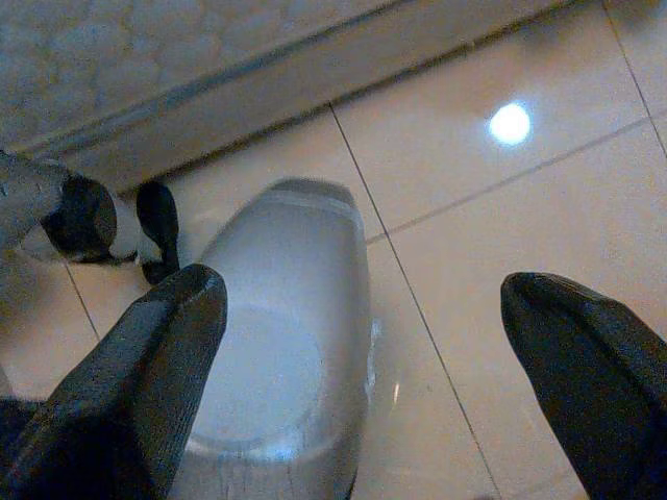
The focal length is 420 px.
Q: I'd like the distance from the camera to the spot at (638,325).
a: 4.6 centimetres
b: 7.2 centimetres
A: b
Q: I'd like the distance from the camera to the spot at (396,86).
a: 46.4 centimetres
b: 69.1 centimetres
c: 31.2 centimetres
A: b
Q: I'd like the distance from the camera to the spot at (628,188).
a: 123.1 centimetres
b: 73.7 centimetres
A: b
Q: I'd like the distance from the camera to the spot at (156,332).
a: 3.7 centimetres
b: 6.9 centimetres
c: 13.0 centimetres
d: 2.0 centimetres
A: b
